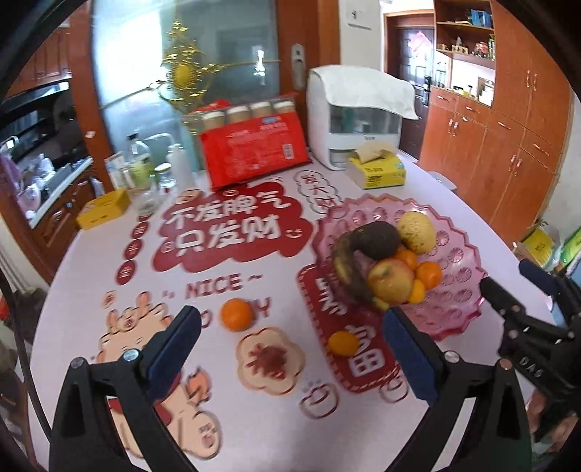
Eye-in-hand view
**Question:** which is deeper pixel (236, 264) or pixel (428, 306)
**Answer:** pixel (236, 264)

**Question:** Depth to pixel (402, 100), please. (in mm) No need to be exact.
**Answer:** 459 millimeters

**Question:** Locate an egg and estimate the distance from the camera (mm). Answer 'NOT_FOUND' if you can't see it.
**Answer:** NOT_FOUND

